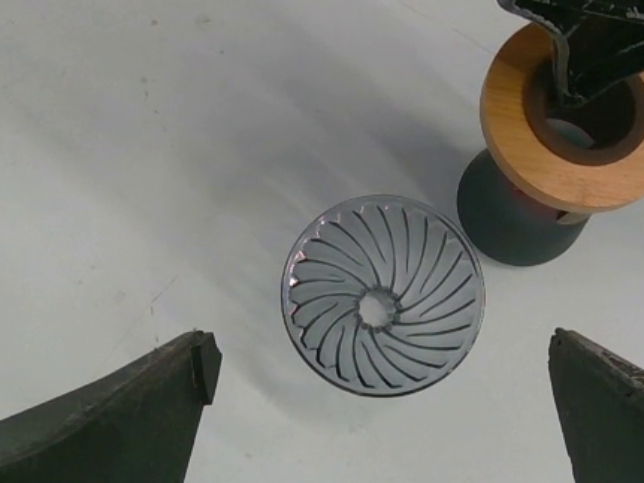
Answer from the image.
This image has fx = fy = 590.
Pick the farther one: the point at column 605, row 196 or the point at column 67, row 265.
the point at column 67, row 265

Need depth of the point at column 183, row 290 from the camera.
40.0 centimetres

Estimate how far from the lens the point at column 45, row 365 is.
39.2 centimetres

